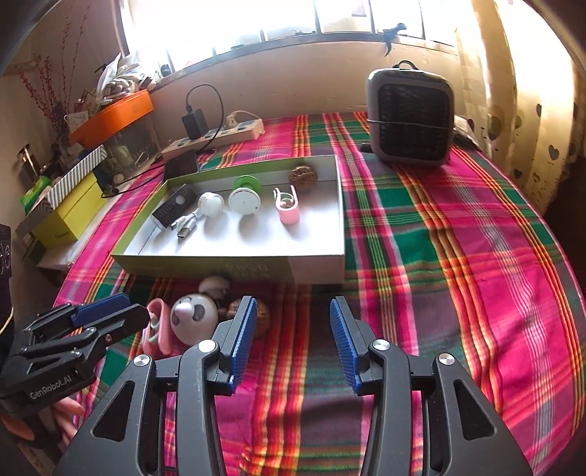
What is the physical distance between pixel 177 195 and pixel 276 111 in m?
0.411

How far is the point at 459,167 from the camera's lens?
256 millimetres

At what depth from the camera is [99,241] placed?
0.957 feet

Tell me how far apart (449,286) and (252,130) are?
428mm

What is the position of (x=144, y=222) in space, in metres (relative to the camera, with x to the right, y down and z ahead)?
(-0.191, -0.030, 0.246)

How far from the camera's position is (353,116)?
454 mm

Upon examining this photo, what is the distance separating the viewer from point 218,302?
165 mm

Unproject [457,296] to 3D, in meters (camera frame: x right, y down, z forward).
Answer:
(0.130, 0.040, 0.137)

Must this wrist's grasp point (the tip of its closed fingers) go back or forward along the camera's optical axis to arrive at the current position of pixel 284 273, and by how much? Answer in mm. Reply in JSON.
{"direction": "forward", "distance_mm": 34}

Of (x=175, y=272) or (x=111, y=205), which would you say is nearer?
(x=175, y=272)

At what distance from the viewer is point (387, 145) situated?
0.829 feet

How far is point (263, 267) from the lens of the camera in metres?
0.161

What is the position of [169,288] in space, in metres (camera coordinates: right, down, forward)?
(-0.119, 0.042, 0.193)

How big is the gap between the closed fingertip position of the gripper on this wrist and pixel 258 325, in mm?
31

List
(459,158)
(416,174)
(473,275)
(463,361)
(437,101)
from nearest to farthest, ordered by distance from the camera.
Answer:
(463,361) < (473,275) < (437,101) < (416,174) < (459,158)

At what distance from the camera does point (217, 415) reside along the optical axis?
112 mm

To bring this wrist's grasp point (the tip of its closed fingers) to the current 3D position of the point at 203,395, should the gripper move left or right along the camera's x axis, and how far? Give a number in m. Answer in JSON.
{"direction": "left", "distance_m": 0.028}

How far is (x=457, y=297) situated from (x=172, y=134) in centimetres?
76.4

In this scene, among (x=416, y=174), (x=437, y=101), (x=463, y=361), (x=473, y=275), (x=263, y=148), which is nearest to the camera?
(x=463, y=361)

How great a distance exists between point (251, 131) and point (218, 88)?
23.9cm

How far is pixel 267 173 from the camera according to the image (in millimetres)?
265

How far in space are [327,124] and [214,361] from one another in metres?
0.481

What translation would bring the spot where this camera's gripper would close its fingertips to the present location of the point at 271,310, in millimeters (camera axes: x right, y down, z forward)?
(-16, 12, 34)

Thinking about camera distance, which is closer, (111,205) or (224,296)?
(224,296)

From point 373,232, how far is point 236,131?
1.201 feet

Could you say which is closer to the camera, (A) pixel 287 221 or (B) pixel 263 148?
(A) pixel 287 221

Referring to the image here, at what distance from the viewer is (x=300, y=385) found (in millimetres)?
122
